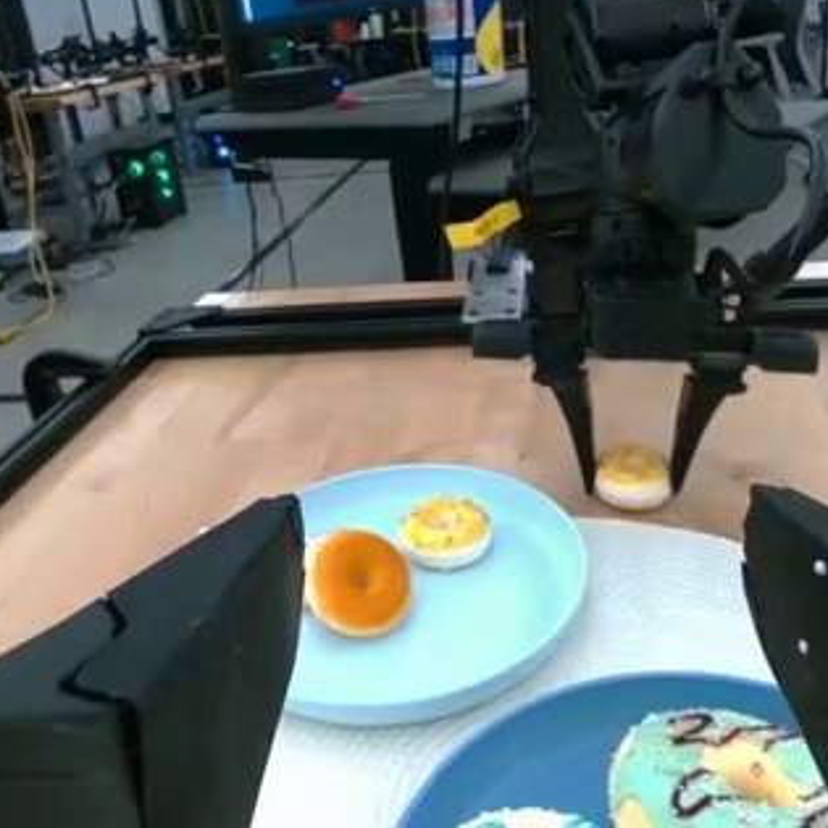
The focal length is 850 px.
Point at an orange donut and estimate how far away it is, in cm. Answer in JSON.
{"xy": [356, 579], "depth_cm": 39.8}
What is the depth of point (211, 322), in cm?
79.8
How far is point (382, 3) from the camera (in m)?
1.43
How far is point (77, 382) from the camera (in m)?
0.71
